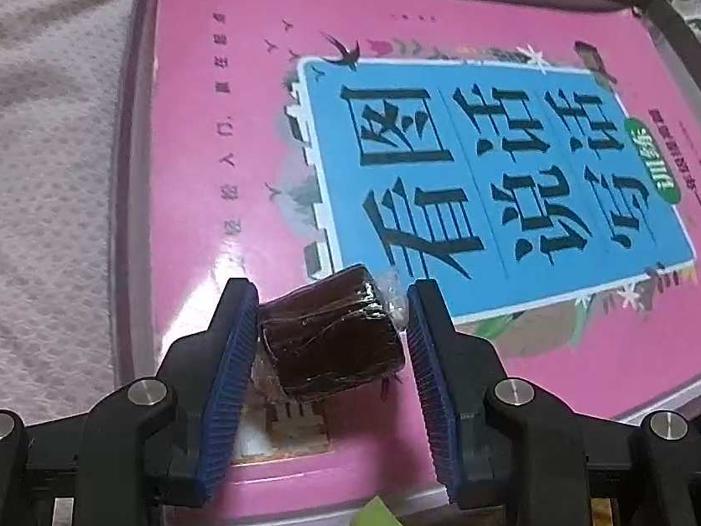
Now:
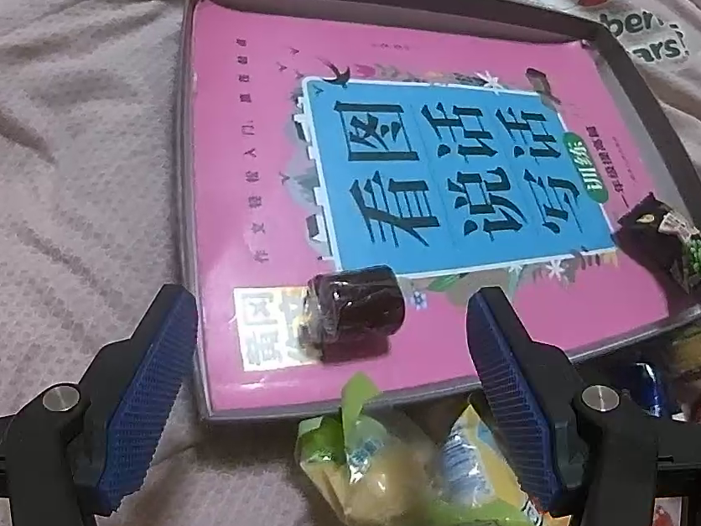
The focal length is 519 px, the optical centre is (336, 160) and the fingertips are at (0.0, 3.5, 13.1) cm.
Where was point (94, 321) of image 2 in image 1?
[13, 401]
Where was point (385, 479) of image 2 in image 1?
out of view
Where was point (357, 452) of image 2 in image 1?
out of view
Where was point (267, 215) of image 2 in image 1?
[249, 245]
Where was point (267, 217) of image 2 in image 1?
[249, 248]
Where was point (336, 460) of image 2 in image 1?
out of view
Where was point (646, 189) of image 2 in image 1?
out of view
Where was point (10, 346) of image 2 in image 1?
out of view
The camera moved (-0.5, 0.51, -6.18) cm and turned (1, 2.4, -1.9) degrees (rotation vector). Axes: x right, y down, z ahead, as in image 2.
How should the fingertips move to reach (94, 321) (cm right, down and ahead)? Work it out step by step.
Same point in image 1: (13, 401)
Lens distortion: too large to triangulate
Depth by eye ≈ 16.4 cm
Right of the camera ≈ -8.6 cm
Down from the camera ≈ 5.7 cm
Offset = (right, down, depth) - fingertips = (-8.6, 5.7, 16.4) - (0.0, 3.5, 13.1) = (-8.6, 2.2, 3.3) cm
If I closed now, would that point be between the fingertips? no
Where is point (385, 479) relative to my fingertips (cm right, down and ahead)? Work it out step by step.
Same point in image 1: out of view, so can't triangulate
Depth by eye ≈ 13.2 cm
Right of the camera ≈ 1.4 cm
Down from the camera ≈ 9.4 cm
Offset = (right, down, depth) - fingertips = (1.4, 9.4, 13.2) - (0.0, 3.5, 13.1) = (1.4, 5.9, 0.1) cm
If I closed now, would that point be between the fingertips? no
